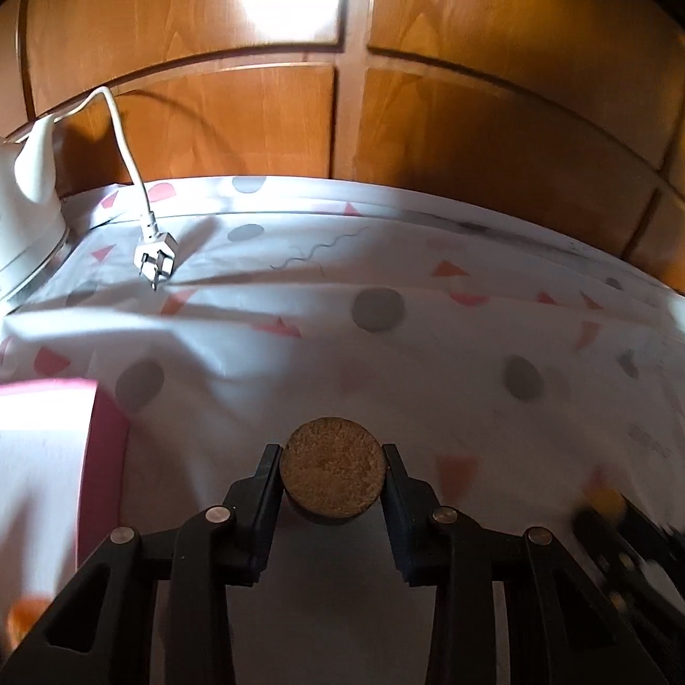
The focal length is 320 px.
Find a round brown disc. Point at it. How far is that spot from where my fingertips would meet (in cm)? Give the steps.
Where the fingertips would meet: pixel (328, 451), depth ~ 13.1 cm
Round brown disc: pixel (330, 462), depth ~ 9.9 cm
Forward = object depth - fingertip depth = 9.9 - 13.1 = -3.2 cm
Right of the fingertips ~ 0.1 cm
Down from the fingertips ~ -0.5 cm
Straight-line distance = sqrt(forward**2 + right**2 + down**2) = sqrt((-3.2)**2 + 0.1**2 + (-0.5)**2) = 3.2 cm
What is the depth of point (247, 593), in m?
0.099
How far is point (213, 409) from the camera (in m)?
0.145
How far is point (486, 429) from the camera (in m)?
0.154
